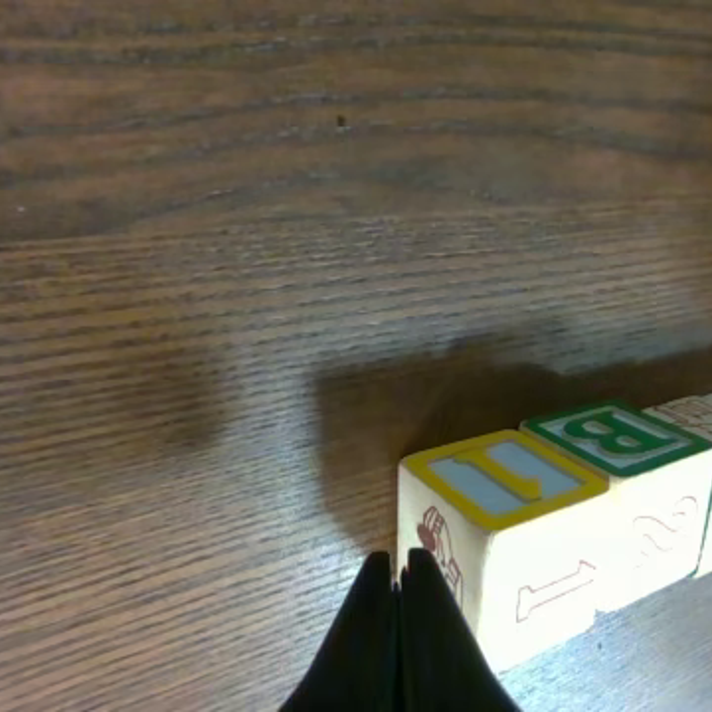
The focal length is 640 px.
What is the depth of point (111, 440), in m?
0.099
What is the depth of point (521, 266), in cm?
13.0
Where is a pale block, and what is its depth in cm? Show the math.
Location: (655, 461)
Endpoints: (604, 403), (677, 578)
Apparent size = √((677 − 604)² + (578 − 403)²) = 190 px
Real size ≈ 4.0 cm
Distance from the camera = focal length × real size / apparent size = 640 × 4.0 / 190 = 13.5 cm
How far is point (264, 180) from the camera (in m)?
0.100
